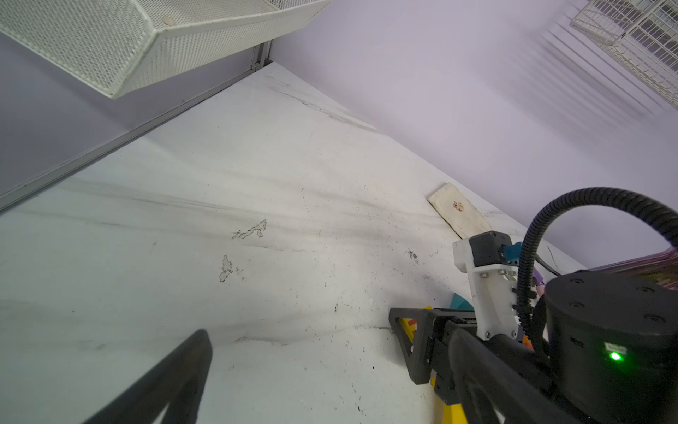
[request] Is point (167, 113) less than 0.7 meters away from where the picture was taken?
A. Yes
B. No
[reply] A
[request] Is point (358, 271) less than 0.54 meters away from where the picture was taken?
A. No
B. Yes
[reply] B
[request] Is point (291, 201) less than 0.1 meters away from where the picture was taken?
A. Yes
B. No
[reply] B
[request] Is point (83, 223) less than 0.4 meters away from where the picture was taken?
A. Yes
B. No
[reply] A
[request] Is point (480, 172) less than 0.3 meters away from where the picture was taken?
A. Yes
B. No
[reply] B
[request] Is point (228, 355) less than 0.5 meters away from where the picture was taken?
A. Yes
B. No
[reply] A
